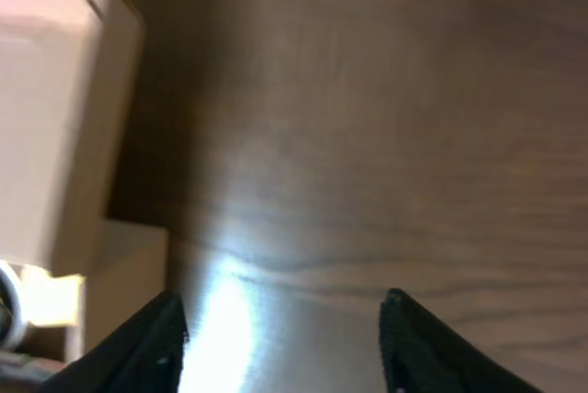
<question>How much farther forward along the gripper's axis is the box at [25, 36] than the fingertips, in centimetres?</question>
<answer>Roughly 13 centimetres.</answer>
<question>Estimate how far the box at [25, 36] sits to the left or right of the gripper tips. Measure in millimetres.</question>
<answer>Close to 133 millimetres to the left.</answer>
